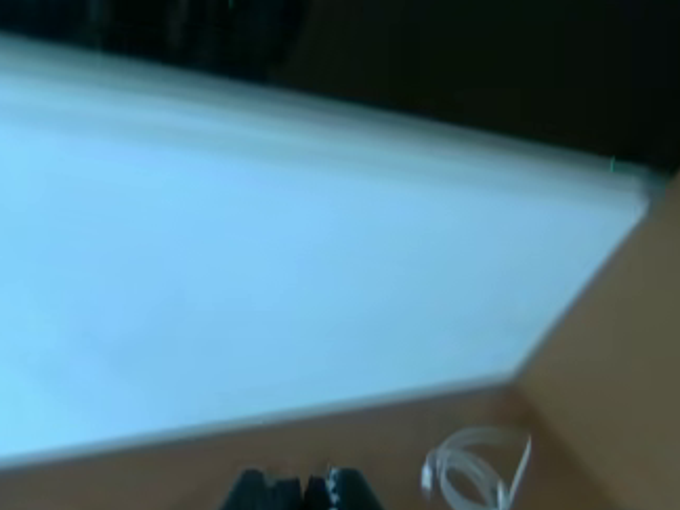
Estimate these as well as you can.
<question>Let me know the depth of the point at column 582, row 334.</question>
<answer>41.8 inches.</answer>
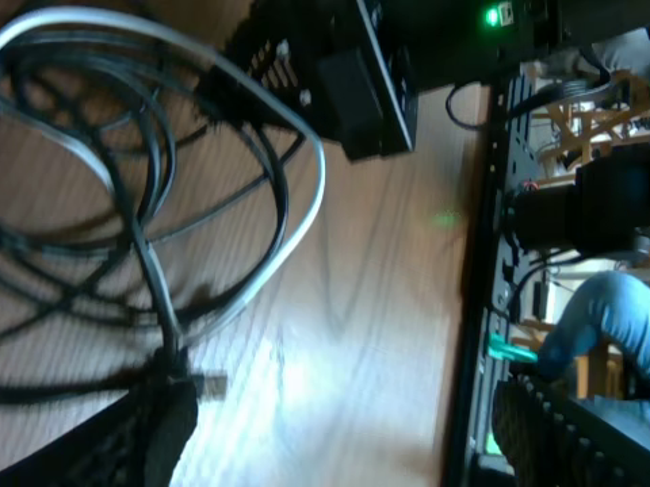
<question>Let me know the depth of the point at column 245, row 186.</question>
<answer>10.6 inches.</answer>
